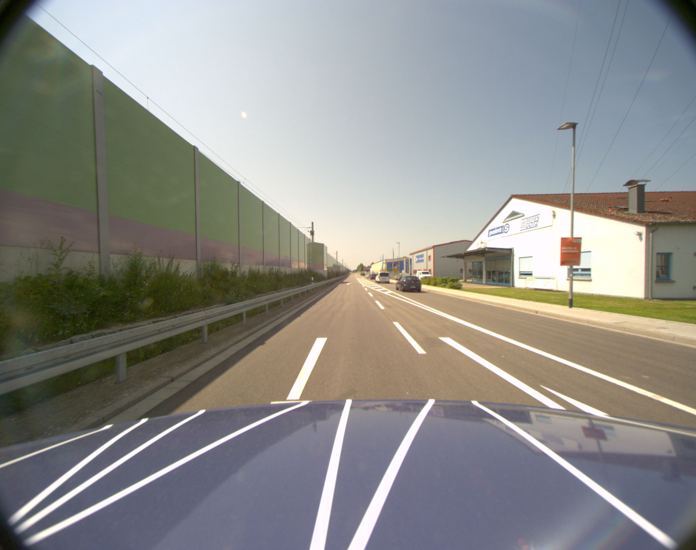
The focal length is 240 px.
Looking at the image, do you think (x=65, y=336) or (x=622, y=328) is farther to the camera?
(x=622, y=328)

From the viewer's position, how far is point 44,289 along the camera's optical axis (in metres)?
4.95

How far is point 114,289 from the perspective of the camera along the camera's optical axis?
5901 mm

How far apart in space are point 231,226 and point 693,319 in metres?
18.8

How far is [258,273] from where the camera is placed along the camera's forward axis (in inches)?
606

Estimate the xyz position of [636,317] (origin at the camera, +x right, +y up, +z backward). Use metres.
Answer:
(10.00, -1.39, -8.52)

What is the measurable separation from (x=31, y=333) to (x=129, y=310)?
1696 millimetres

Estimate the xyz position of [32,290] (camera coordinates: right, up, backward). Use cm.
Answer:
(-617, -24, -476)

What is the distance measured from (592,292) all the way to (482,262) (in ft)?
51.9

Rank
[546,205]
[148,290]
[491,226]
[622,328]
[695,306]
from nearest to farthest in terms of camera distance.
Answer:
[148,290] < [622,328] < [695,306] < [546,205] < [491,226]

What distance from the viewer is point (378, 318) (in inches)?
360

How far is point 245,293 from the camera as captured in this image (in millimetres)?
11824

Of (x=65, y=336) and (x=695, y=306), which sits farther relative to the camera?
(x=695, y=306)

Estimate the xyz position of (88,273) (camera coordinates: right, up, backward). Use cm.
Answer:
(-589, 9, -552)

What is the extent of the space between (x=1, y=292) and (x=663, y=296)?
78.6 feet

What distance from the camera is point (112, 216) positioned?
643 cm

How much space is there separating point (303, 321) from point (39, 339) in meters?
5.99

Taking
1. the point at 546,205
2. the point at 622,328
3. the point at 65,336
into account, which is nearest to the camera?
the point at 65,336

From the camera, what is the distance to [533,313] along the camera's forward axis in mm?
10108

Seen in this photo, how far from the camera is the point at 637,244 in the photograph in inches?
514

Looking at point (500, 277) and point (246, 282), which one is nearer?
point (246, 282)

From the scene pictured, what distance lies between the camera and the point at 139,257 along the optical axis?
6898 mm

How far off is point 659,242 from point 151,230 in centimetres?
2291
